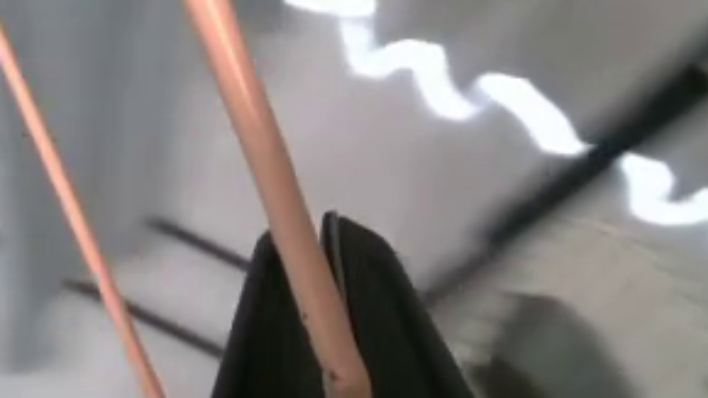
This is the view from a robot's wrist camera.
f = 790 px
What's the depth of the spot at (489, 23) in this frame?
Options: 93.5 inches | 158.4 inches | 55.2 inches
55.2 inches
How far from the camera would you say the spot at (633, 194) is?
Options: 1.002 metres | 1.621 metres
1.621 metres
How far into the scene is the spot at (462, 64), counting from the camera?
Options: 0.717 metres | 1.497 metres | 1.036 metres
1.497 metres
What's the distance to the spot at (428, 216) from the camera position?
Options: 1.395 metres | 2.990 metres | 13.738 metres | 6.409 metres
1.395 metres
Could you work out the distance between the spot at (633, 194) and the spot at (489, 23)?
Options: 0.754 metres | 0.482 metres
0.482 metres
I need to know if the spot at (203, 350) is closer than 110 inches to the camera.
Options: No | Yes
Yes
